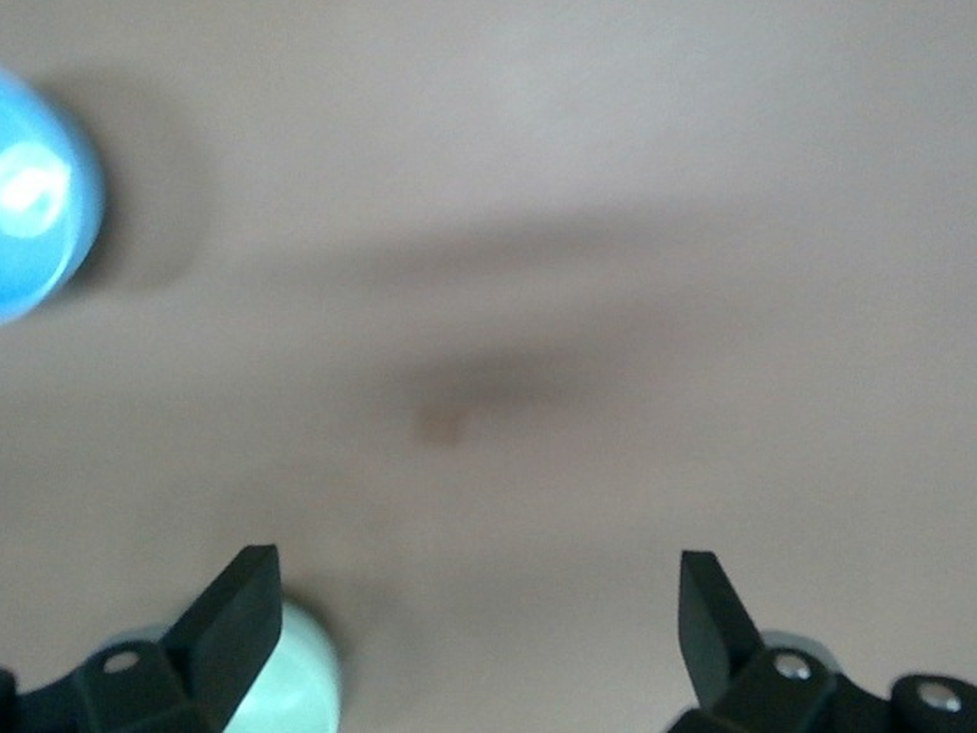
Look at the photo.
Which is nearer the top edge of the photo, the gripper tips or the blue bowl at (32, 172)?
The blue bowl at (32, 172)
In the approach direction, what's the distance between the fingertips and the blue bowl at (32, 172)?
9.6 inches
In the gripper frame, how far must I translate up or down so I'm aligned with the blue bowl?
Up by 4.5 inches
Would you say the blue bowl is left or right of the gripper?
Left
